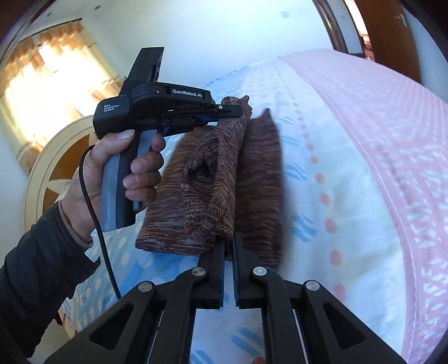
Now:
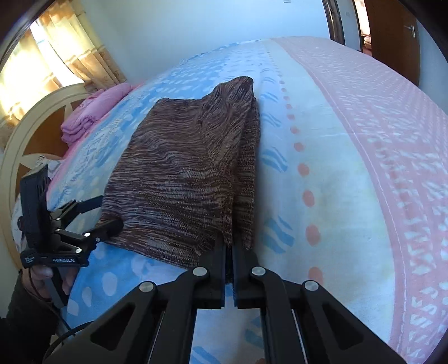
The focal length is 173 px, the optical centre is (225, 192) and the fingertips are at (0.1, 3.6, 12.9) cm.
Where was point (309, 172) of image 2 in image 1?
[324, 179]
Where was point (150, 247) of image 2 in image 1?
[190, 246]
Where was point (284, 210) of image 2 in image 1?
[307, 210]
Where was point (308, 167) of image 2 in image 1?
[323, 175]
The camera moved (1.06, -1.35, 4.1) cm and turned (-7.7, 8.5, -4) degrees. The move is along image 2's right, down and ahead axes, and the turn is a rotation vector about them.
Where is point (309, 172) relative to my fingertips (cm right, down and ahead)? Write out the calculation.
Same point in image 1: (324, 179)
Lens distortion: too large to triangulate
Estimated depth ≈ 14.6 cm
Right of the camera ≈ 7.7 cm
Down from the camera ≈ -1.8 cm
Offset = (right, down, depth) − fingertips = (7.7, -1.8, 14.6) − (0.1, 3.6, 12.9) = (7.6, -5.4, 1.7) cm
Between the fingers? no
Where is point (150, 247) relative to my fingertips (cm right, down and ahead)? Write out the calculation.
Same point in image 1: (190, 246)
Lens distortion: too large to triangulate
Estimated depth ≈ 14.3 cm
Right of the camera ≈ -7.0 cm
Down from the camera ≈ 5.1 cm
Offset = (right, down, depth) − fingertips = (-7.0, 5.1, 14.3) − (0.1, 3.6, 12.9) = (-7.1, 1.5, 1.4) cm
Between the fingers? no
